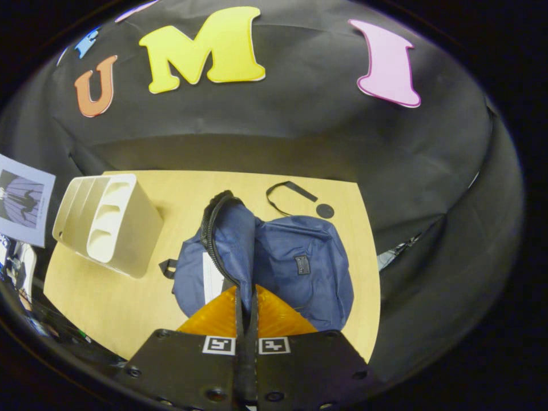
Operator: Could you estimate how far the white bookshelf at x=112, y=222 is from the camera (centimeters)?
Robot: 27.4 centimeters
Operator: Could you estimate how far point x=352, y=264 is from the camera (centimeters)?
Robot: 41.8 centimeters
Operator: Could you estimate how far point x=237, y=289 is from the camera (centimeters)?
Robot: 12.4 centimeters
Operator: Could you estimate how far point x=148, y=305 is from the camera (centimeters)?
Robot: 29.6 centimeters
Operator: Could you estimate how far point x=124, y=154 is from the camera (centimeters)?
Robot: 53.4 centimeters
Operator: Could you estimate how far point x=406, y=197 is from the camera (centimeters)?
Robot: 55.4 centimeters
